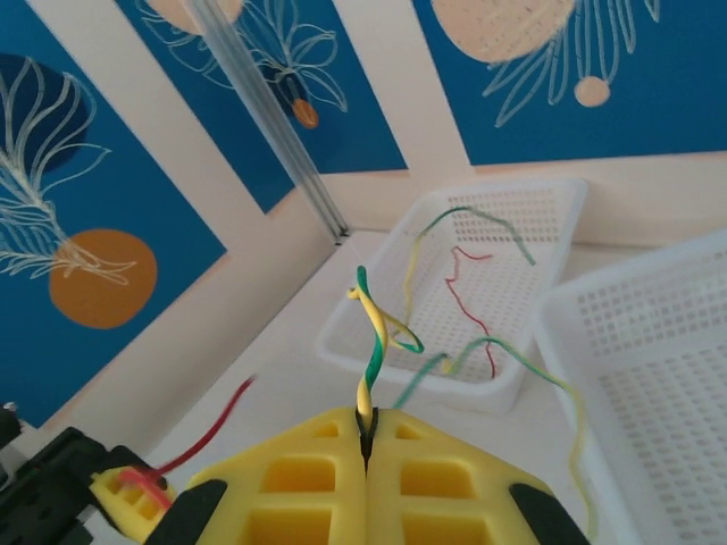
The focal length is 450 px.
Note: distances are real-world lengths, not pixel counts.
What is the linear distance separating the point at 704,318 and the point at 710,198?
0.489 feet

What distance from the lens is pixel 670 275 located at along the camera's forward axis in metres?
0.424

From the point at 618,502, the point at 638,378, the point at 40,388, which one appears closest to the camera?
the point at 618,502

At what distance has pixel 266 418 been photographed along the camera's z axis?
65.9 cm

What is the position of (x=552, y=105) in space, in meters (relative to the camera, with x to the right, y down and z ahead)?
(0.231, -0.202, 0.535)

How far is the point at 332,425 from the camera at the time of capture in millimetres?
82

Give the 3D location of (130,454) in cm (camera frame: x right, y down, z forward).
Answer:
(-13.7, 10.8, 26.1)

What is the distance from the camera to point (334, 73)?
28.15 inches

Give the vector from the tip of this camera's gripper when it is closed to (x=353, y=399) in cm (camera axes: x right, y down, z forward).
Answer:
(-1.1, 13.9, 51.4)

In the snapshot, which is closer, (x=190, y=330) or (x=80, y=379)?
(x=80, y=379)

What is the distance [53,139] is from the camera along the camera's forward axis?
2.127 ft

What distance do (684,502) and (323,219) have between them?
792 millimetres

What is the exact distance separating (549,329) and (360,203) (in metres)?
0.570

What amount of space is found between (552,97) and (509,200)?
0.159 m

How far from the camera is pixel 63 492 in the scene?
25.0 centimetres

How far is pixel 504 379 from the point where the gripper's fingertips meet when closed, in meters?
0.341

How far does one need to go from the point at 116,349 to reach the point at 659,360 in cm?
76.8

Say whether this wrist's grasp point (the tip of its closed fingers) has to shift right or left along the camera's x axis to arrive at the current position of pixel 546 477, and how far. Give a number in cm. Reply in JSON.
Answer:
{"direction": "right", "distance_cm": 17.7}

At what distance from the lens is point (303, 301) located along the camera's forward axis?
33.42 inches

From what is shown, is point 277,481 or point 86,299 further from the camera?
point 86,299

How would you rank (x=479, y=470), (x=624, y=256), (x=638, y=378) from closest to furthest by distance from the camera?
(x=479, y=470) → (x=638, y=378) → (x=624, y=256)

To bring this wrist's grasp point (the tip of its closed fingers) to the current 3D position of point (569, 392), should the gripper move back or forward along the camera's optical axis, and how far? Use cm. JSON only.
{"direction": "forward", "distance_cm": 26.8}

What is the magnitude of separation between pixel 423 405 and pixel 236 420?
12.01 inches

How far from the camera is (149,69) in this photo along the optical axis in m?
0.726

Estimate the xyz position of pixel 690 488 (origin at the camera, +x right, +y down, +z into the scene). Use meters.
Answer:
(0.272, 0.179, 0.366)

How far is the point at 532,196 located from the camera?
62.3 centimetres

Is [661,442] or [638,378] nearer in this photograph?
[661,442]
